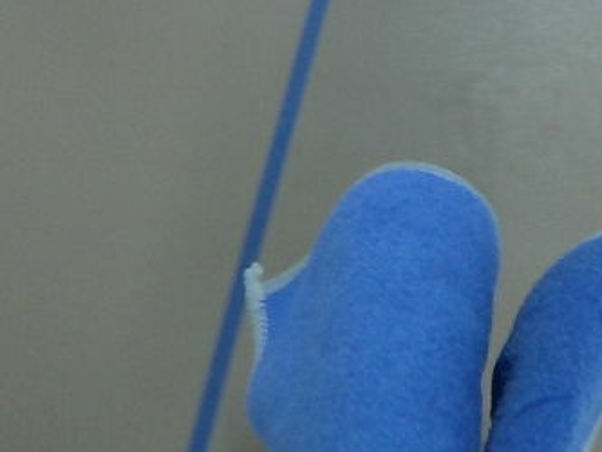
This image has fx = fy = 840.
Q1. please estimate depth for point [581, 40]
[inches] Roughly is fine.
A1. 17 in, roughly.

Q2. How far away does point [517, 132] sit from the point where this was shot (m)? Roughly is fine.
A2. Looks like 0.44 m.

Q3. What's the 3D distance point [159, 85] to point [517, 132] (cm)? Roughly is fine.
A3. It's about 20 cm.

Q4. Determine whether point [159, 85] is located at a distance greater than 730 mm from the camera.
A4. No

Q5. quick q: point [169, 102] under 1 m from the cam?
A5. Yes

